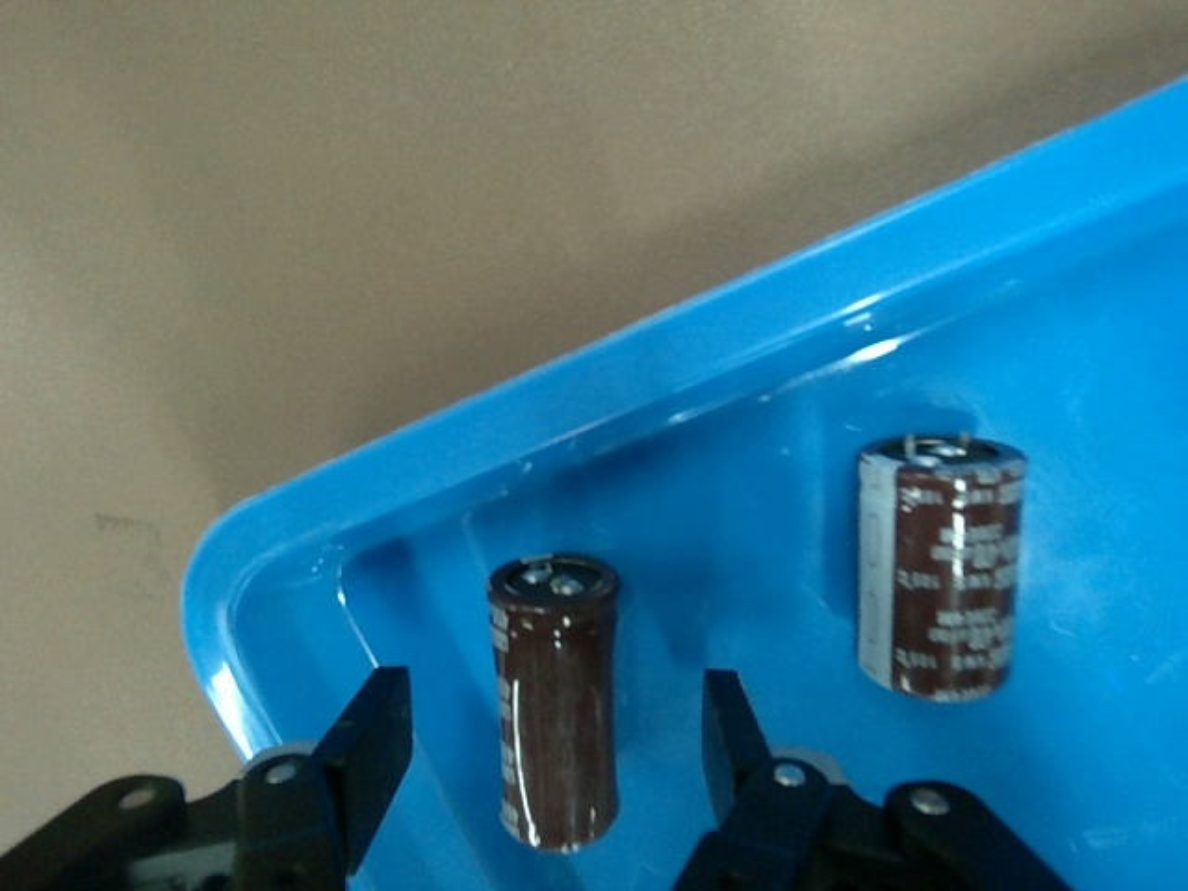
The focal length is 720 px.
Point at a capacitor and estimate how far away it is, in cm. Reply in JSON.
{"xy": [938, 496], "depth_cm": 12.8}
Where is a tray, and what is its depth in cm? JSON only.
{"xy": [1008, 307], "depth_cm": 14.3}
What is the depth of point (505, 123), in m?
0.156
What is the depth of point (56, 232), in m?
0.181
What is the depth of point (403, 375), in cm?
17.4
